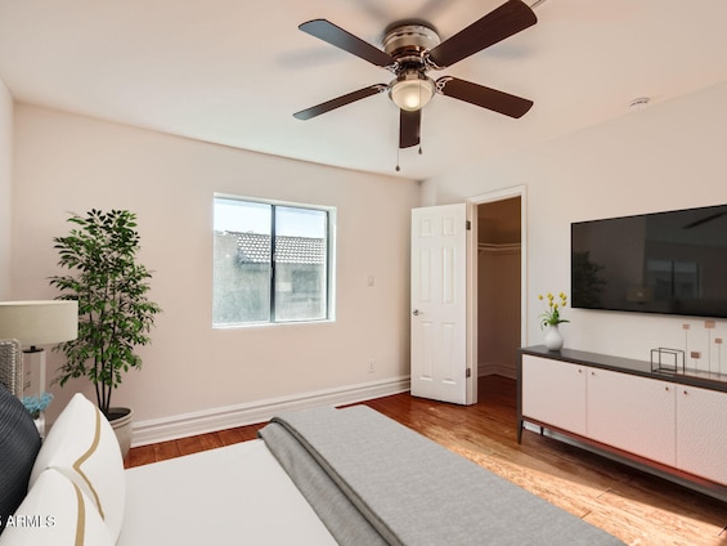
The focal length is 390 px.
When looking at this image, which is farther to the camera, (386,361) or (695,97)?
(386,361)

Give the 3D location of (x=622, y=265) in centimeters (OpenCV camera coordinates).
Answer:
(185, -5, 271)

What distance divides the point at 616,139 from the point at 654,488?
2336 millimetres

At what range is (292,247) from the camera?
3928 millimetres

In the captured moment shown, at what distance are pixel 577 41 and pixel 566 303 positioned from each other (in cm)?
193

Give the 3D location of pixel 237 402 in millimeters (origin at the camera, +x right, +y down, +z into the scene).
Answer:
(-1115, 1150, 3499)

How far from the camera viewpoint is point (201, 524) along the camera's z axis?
118 cm

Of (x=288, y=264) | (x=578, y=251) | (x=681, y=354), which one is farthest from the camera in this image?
(x=288, y=264)

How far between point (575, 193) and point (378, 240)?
6.61 feet

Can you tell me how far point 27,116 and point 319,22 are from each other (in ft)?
8.29

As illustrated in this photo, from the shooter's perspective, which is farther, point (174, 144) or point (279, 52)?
point (174, 144)

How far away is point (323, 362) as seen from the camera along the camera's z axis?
13.0ft

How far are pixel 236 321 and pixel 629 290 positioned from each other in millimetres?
3206

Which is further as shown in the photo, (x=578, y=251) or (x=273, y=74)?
(x=578, y=251)

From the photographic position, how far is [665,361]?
2.52 m

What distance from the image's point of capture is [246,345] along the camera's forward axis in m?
3.56

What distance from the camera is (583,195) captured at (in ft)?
9.81

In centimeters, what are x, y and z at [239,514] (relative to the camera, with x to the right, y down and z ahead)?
(-38, 76, 123)

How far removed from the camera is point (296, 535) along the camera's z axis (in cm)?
113

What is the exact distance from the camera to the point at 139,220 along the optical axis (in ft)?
10.3

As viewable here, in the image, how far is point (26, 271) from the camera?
9.09ft

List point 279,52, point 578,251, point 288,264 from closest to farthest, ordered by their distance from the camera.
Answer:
point 279,52, point 578,251, point 288,264

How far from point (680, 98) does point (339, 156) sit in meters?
2.58
